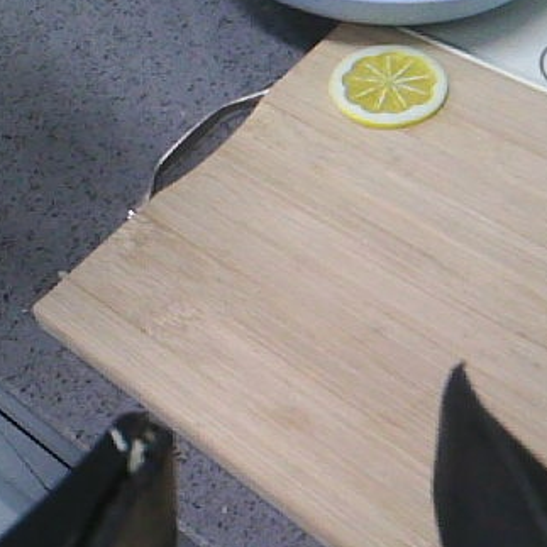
Q1. How broad is the yellow lemon slice located at [383, 85]? Tell me briefly.
A1. Close to 59 mm.

